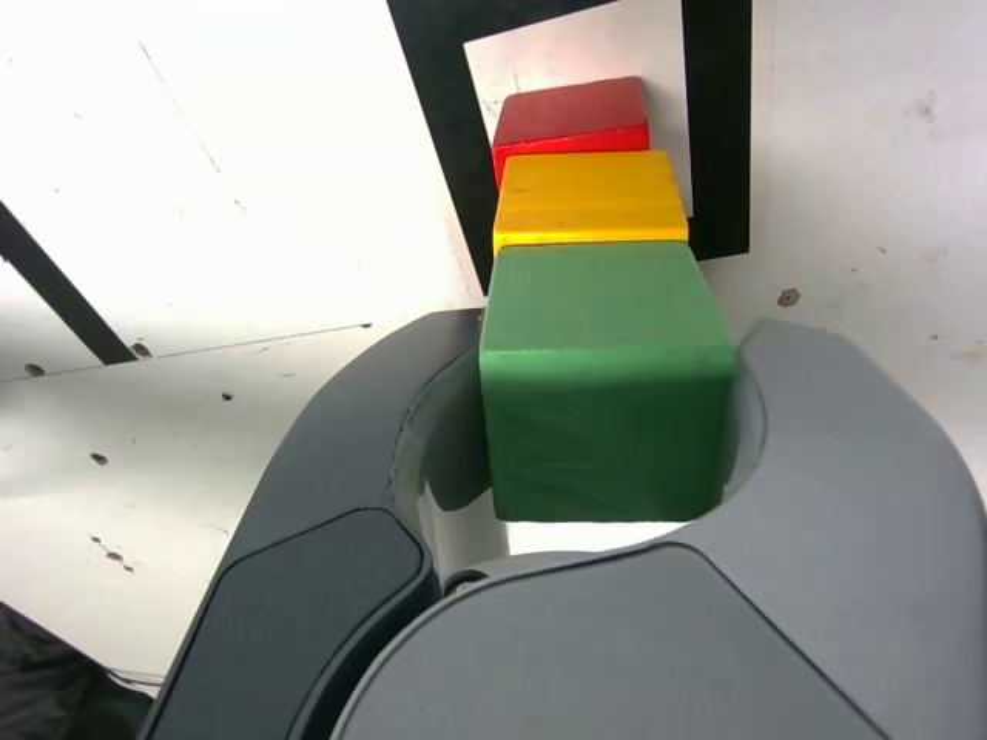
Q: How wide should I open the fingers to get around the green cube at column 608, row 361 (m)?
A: Probably around 0.038 m.
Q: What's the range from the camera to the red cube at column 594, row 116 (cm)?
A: It's roughly 15.7 cm from the lens.
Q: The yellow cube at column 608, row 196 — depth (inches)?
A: Its depth is about 5.2 in.
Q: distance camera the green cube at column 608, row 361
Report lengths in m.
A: About 0.091 m.
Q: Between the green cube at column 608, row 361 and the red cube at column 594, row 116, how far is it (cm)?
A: Around 9.3 cm, point to point.
